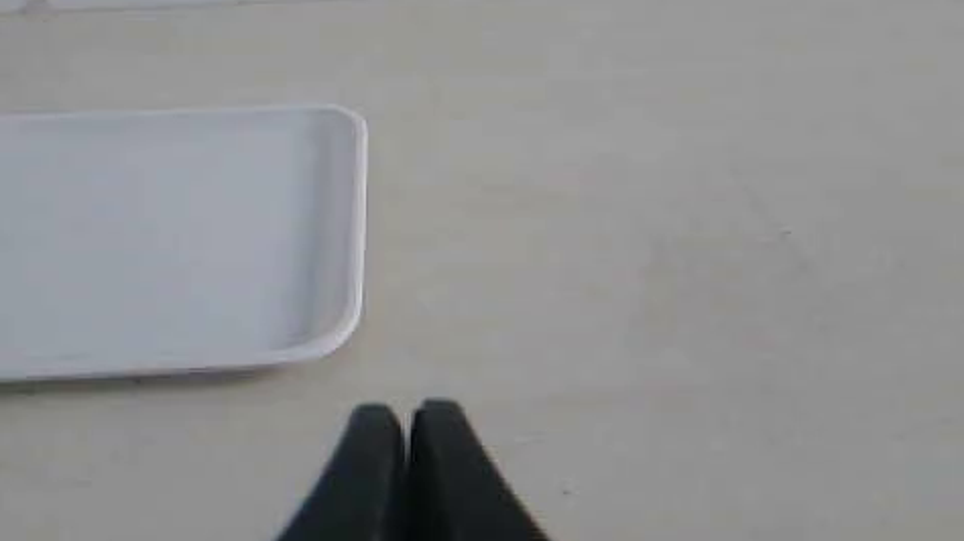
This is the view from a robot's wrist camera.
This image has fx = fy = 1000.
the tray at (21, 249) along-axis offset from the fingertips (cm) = 30.8
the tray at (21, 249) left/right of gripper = left
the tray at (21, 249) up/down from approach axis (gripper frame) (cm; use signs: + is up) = -9.9
